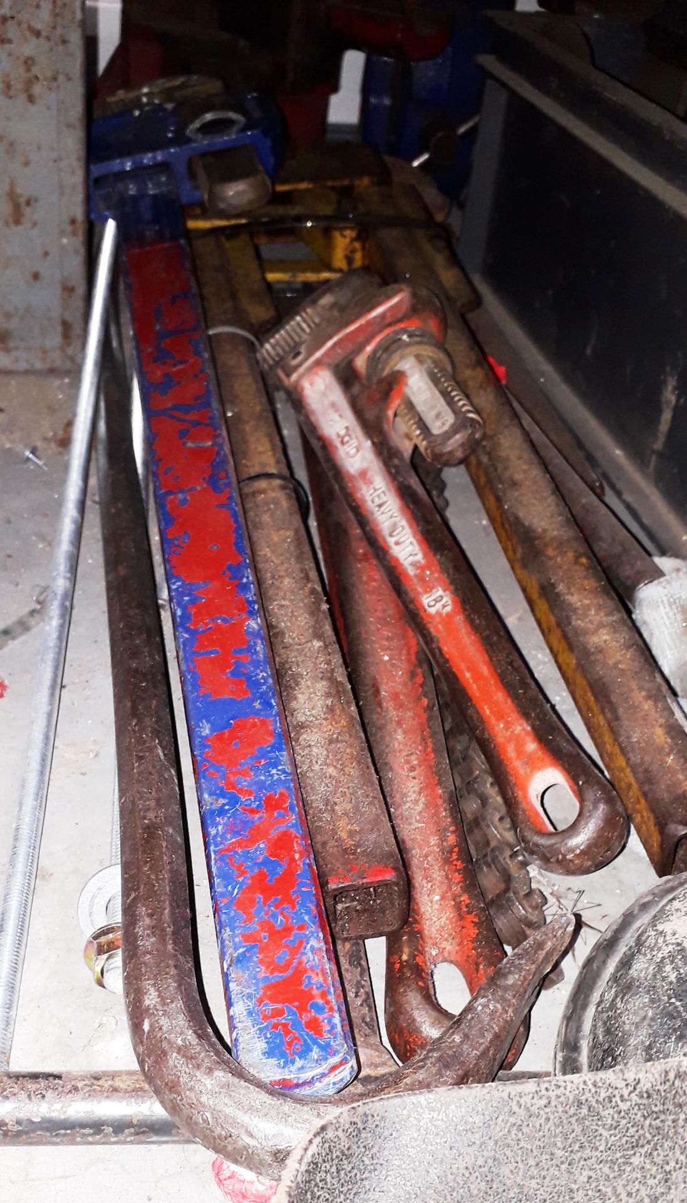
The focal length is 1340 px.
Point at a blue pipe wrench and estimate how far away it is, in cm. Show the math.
Pixel: (220, 616)
Edge pixels: (155, 96), (292, 1085)
Size in the image = sqrt((292 - 155)^2 + (1085 - 96)^2) = 998 px
True size ≈ 54.4 cm
Depth = focal length * true size / size in the image = 1340 * 54.4 / 998 = 73.0 cm
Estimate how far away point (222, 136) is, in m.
1.069
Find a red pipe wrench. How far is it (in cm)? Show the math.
Pixel: (364, 449)
Edge pixels: (325, 290), (580, 872)
Size in the image = sqrt((580 - 325)^2 + (872 - 290)^2) = 635 px
True size ≈ 38.5 cm
Depth = focal length * true size / size in the image = 1340 * 38.5 / 635 = 81.2 cm
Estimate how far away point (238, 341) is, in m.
0.957
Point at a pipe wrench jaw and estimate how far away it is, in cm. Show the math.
Pixel: (381, 354)
Edge pixels: (305, 306), (481, 431)
Size in the image = sqrt((481 - 305)^2 + (431 - 306)^2) = 216 px
True size ≈ 13.7 cm
Depth = focal length * true size / size in the image = 1340 * 13.7 / 216 = 85.0 cm
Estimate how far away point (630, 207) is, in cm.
94.7
